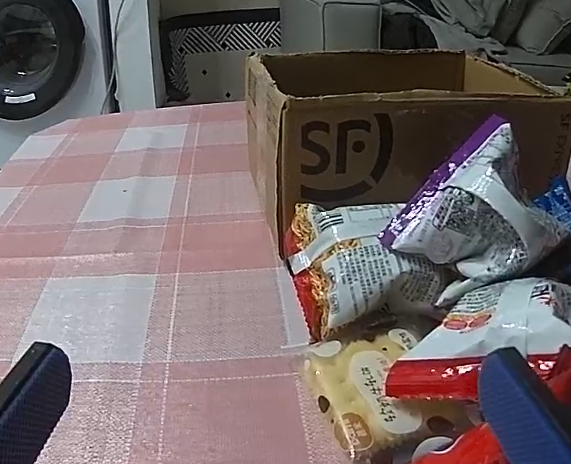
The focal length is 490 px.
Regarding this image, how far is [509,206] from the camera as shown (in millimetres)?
266

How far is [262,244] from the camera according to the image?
0.44 metres

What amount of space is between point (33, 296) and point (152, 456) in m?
0.19

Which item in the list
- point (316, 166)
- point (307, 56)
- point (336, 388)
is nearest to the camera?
point (336, 388)

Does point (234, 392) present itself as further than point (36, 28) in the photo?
No

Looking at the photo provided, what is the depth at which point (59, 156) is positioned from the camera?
0.63 meters

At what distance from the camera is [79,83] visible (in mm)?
2076

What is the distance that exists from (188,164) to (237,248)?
0.673ft

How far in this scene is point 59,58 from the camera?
195.2 cm

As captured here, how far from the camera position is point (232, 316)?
0.36 meters

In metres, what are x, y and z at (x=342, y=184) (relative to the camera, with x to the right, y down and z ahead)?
(0.045, -0.037, 0.383)

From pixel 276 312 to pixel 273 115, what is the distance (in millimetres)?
150

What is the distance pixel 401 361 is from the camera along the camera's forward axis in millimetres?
247

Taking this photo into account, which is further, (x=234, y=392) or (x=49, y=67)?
(x=49, y=67)

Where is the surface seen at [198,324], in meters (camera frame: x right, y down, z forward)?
(-0.064, 0.068, 0.353)

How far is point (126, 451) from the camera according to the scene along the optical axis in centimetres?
25.3

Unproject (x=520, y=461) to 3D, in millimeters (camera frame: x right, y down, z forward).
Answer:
(49, 49, 87)

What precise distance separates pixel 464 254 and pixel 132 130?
1.929 feet

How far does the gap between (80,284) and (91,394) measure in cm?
12.5

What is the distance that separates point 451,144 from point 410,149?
37 millimetres

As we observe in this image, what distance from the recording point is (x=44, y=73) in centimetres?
200.9

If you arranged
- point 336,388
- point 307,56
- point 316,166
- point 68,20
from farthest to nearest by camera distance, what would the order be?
point 68,20, point 307,56, point 316,166, point 336,388

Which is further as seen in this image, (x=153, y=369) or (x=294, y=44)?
(x=294, y=44)
